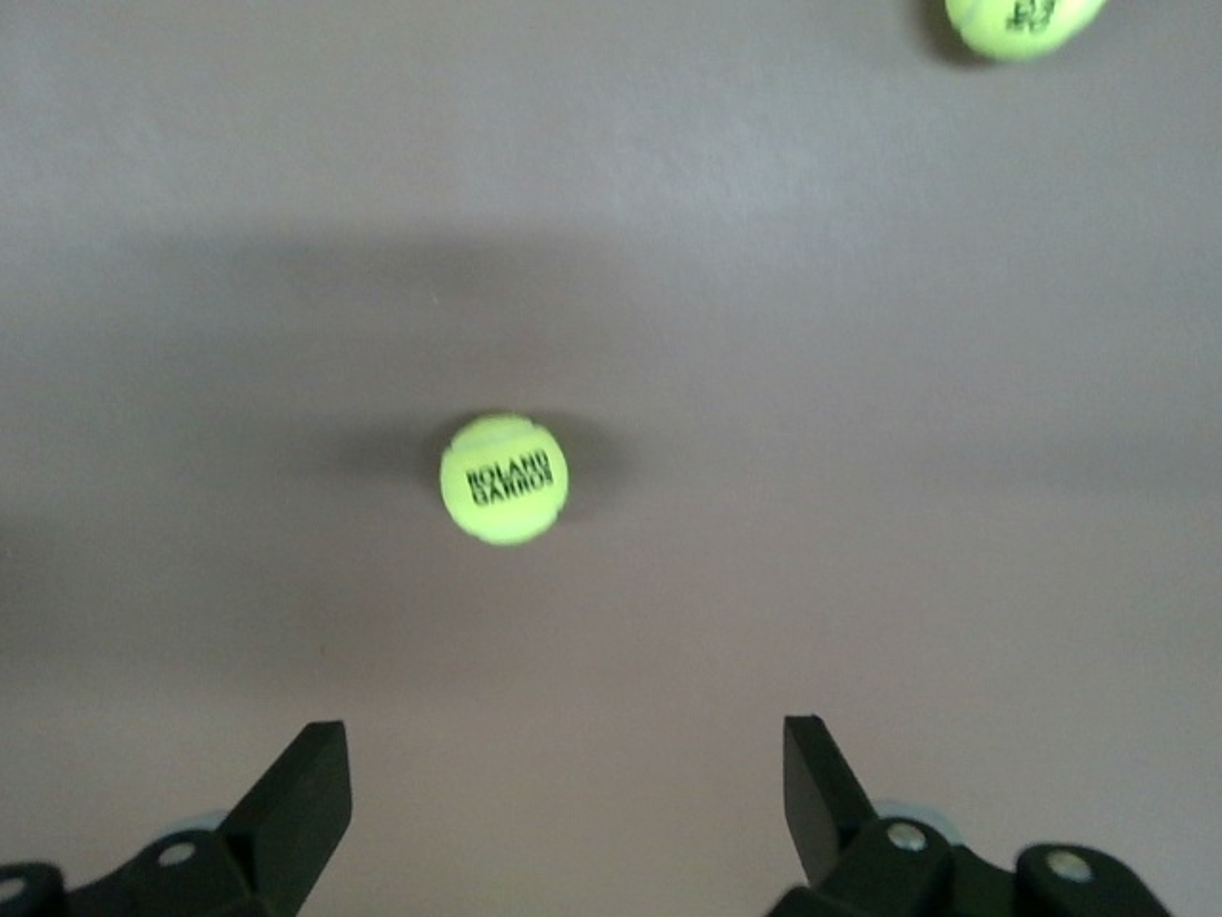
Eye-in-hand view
Could you tell me the width of the ball at pixel (503, 467)? In millimetres, please. Tell me briefly. -> About 66 mm, judging by the image.
What's the distance from my viewpoint to the ball at pixel (503, 467)? In millimetres, please. Tell me briefly. -> 370 mm or so.
